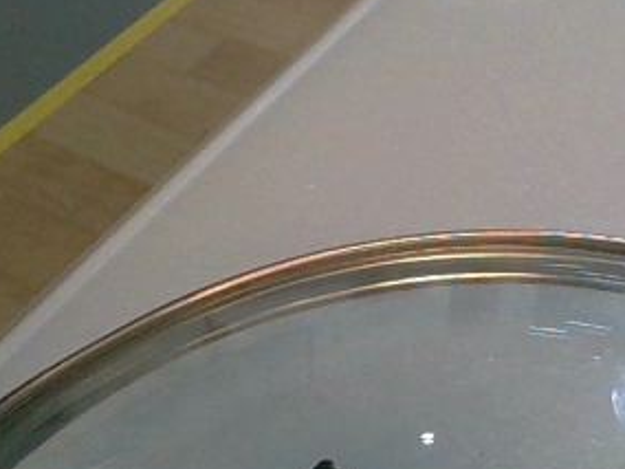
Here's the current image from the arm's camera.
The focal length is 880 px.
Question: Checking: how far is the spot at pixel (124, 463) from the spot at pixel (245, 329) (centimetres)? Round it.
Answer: About 4 cm.

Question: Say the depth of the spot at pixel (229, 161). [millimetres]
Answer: About 324 mm.

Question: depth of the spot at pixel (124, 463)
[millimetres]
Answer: About 195 mm.

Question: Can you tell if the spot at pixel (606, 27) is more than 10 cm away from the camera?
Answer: Yep.

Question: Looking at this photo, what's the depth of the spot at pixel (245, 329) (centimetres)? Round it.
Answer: About 19 cm.

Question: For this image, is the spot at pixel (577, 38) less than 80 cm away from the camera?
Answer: Yep.

